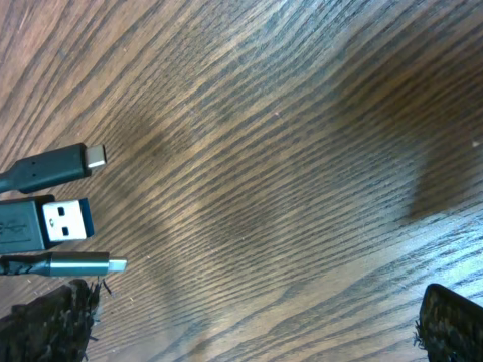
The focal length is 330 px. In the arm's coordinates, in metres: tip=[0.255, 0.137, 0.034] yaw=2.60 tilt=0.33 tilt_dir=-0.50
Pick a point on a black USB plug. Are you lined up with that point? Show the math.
Black USB plug: pixel (12, 226)
Going straight down, the gripper lands at: (300, 221)
Offset right in the image ≈ -0.097 m
Offset up in the image ≈ 0.005 m
Image right, in the arm's axes = (cos(yaw), sin(yaw)) = (cos(2.60), sin(2.60)) = (-0.857, 0.516)
Image up, in the arm's axes = (-sin(yaw), cos(yaw)) = (-0.516, -0.857)
Move = offset right × image right + offset up × image up = -0.097 × (-0.857, 0.516) + 0.005 × (-0.516, -0.857) = (0.081, -0.054) m
New position = tip + move = (0.255, 0.137) + (0.081, -0.054) = (0.336, 0.083) m
Length of the move = √(0.081² + (-0.054)²) = 0.097 m
Lined up (within 0.02 m)? 0.097 ≥ 0.02, so no
